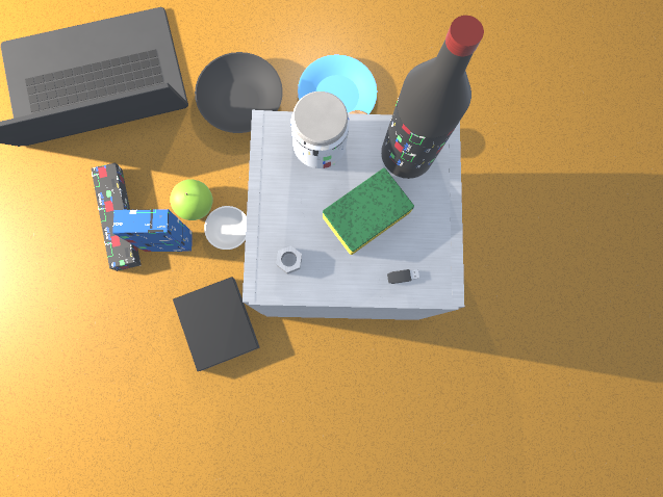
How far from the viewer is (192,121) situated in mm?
1066

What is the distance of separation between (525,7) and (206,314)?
3.023ft

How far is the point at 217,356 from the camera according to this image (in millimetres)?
946

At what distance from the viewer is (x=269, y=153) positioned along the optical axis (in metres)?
0.76

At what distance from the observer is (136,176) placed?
3.415 feet

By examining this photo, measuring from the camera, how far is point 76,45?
3.525 feet

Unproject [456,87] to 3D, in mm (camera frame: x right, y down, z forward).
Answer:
(126, -162, 533)

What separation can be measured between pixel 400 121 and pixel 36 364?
799mm

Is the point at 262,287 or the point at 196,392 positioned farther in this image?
the point at 196,392

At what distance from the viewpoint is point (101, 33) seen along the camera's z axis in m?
1.08

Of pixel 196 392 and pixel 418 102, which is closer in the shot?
pixel 418 102

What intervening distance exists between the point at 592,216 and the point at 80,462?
107.0 centimetres

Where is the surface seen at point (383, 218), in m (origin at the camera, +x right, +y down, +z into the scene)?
(0.070, -0.040, 0.710)

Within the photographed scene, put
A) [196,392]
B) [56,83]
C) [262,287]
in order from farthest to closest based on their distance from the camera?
[56,83]
[196,392]
[262,287]

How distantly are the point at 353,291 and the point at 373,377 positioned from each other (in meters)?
0.32

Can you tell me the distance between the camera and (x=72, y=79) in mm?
1060

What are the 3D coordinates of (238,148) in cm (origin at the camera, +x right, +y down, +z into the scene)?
(-18.5, -20.0, 105.8)

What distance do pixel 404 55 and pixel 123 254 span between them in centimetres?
68.9

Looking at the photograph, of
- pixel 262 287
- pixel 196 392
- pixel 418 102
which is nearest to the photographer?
pixel 418 102

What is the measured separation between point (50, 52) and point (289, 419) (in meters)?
0.87

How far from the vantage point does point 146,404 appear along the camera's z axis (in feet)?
3.16

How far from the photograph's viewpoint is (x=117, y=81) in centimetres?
106.2

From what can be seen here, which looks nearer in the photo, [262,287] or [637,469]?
[262,287]
